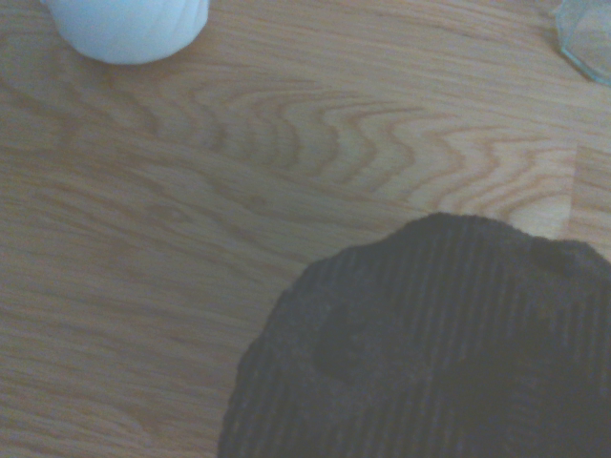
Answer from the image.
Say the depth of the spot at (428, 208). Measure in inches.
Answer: 9.1 in
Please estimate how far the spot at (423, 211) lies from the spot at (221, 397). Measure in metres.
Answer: 0.104 m
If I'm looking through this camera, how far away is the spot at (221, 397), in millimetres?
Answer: 189 mm
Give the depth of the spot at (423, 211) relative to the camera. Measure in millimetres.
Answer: 229 mm
